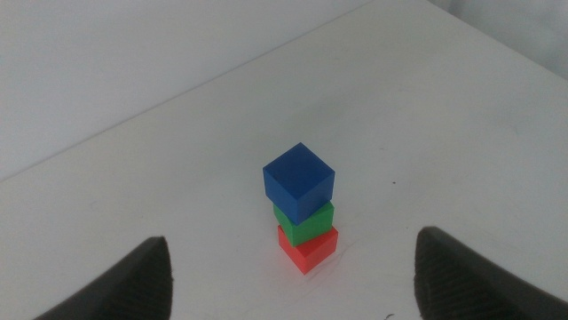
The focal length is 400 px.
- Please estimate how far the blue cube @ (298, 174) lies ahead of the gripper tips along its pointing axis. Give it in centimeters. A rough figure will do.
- 24 cm.
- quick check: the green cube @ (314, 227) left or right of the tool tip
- Right.
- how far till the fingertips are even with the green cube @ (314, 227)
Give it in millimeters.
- 268 mm.
